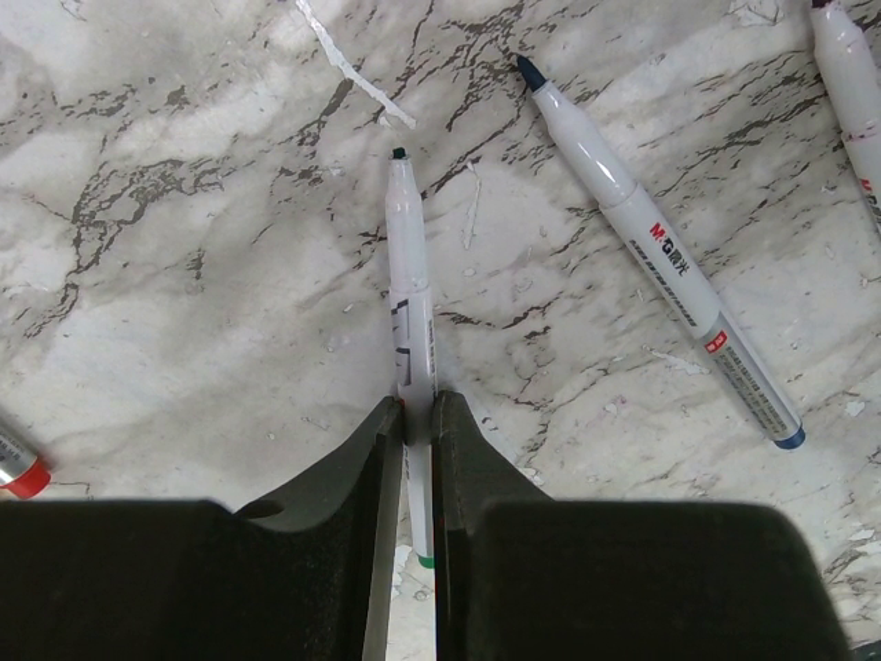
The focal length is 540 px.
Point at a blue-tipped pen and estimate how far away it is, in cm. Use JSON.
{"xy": [660, 262], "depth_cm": 12.3}
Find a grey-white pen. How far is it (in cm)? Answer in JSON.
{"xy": [409, 296], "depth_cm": 12.9}
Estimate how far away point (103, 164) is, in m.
0.112
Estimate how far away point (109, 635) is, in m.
0.028
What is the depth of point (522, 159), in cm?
11.8
